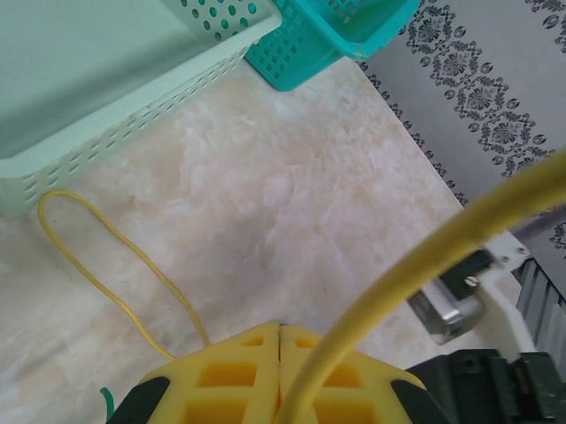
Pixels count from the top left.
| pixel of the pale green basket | (106,88) |
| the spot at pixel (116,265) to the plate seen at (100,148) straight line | No plate visible |
